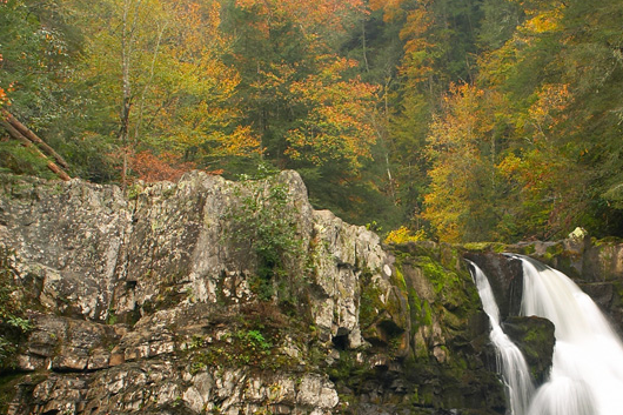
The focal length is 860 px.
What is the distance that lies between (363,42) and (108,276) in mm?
34920

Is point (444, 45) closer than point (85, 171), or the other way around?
point (85, 171)

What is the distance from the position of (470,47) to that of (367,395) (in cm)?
3338

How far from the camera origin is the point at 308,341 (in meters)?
19.0

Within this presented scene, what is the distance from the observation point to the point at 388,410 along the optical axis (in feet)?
63.1

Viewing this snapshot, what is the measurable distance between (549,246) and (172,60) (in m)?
14.4

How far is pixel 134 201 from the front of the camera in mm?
21237

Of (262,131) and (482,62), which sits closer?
(262,131)

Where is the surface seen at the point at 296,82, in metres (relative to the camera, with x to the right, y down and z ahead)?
(-0.50, -4.91, 35.32)

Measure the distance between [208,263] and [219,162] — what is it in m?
14.9

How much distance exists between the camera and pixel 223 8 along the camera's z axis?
43396 mm

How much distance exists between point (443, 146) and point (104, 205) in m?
22.3

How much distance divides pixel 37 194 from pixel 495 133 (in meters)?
21.3

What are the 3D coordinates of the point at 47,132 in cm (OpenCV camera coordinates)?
(-707, -198, 2510)

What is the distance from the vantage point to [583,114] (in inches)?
1070

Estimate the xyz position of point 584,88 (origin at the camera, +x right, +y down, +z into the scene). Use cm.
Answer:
(841, -369, 2611)

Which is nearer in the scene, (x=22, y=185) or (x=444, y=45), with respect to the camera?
(x=22, y=185)

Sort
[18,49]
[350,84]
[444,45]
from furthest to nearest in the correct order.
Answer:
[444,45]
[350,84]
[18,49]

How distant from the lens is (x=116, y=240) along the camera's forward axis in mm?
20595

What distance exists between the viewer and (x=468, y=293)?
74.6 ft

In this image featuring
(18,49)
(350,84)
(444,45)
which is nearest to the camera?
(18,49)

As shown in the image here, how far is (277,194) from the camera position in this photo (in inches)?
798

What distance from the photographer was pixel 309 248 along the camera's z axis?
20.2 m
